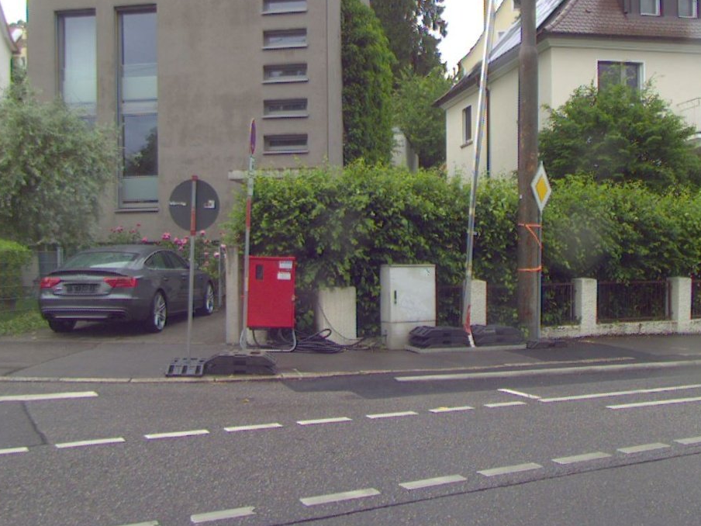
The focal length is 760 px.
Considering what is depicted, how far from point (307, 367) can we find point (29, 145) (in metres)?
8.53

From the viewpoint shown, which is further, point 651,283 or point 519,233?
point 651,283

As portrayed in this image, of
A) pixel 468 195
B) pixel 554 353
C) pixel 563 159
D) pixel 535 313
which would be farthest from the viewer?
pixel 563 159

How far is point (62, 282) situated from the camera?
38.6ft

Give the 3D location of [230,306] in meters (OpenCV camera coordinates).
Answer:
(-1.77, 0.62, 11.26)

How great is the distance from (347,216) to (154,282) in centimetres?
379

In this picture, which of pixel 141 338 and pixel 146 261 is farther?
pixel 146 261

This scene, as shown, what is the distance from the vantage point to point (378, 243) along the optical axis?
11.8 m

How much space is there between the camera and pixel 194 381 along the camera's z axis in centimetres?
834

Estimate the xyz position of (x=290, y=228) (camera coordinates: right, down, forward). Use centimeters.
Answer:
(-90, -50, 1132)

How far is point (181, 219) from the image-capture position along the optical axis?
29.6ft

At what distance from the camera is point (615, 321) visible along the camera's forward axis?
13892 mm

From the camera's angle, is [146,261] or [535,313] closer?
[146,261]

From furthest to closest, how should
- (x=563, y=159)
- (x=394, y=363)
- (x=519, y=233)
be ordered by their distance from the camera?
(x=563, y=159) > (x=519, y=233) > (x=394, y=363)

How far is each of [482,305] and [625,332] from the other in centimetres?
298

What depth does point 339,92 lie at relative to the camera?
67.6 ft

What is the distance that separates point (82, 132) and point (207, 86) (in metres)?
4.29

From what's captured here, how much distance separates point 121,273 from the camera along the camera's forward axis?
11.8 meters

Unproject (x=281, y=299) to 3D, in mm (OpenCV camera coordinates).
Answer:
(-982, 494, 10702)

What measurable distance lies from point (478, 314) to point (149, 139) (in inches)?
552

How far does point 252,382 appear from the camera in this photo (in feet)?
27.8

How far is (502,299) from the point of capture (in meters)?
13.0

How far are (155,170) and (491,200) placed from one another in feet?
31.2
